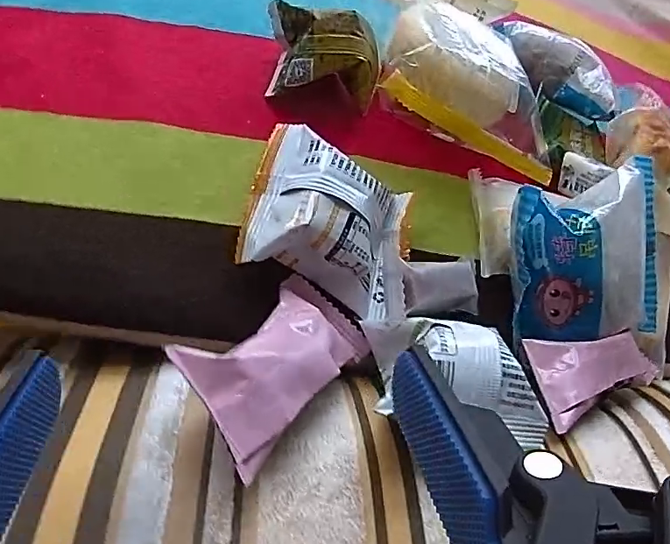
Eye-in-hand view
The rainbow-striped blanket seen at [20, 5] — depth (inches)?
roughly 8.1 inches
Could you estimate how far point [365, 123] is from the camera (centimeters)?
roughly 24.4 centimeters
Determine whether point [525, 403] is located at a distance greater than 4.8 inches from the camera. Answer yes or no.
yes
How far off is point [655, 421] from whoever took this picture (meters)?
roughly 0.199 meters
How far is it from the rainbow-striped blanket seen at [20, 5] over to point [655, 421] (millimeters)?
roughly 350 millimeters
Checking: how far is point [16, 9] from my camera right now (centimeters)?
roughly 20.3 centimeters
